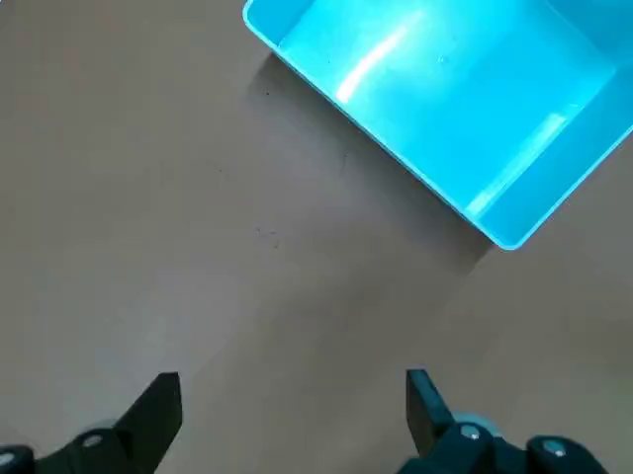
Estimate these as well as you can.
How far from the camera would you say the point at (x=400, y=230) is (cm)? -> approximately 45.0cm
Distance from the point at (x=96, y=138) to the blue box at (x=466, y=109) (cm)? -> approximately 43.3cm
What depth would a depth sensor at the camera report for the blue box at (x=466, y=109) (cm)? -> approximately 42.2cm
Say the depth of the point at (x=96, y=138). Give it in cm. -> approximately 45.7cm
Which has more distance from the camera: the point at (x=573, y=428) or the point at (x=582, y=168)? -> the point at (x=573, y=428)
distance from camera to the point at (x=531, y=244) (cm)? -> approximately 44.2cm
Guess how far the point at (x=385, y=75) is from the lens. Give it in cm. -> approximately 42.2cm
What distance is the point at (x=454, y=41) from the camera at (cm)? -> approximately 41.2cm
